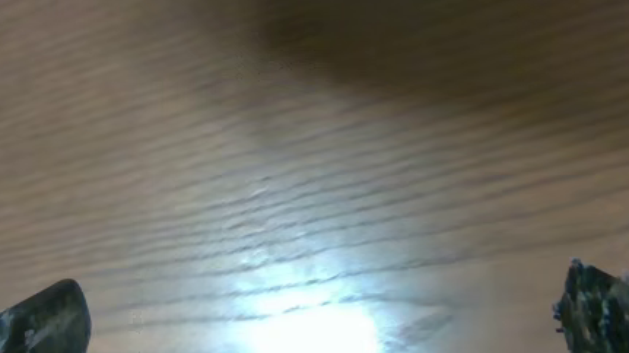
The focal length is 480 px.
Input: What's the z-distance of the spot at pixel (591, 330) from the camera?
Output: 3.4 inches
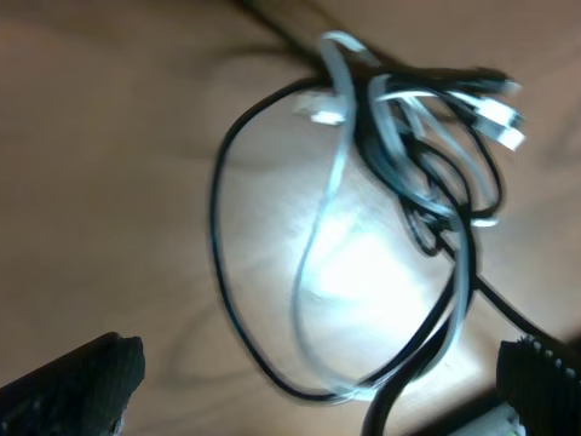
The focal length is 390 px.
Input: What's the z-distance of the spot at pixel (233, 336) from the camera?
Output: 10.9 inches
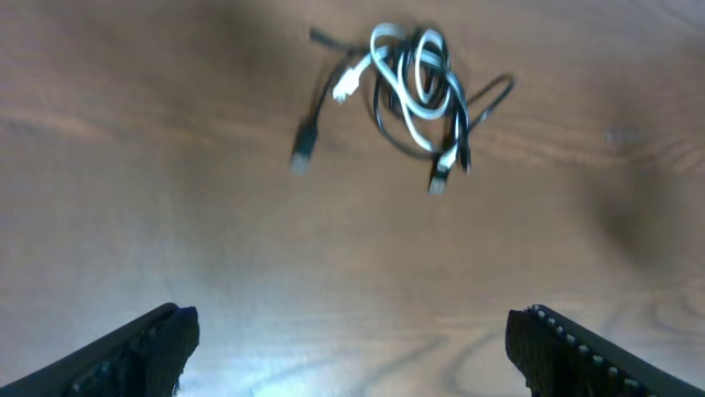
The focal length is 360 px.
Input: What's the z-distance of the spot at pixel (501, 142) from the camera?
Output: 15.8 inches
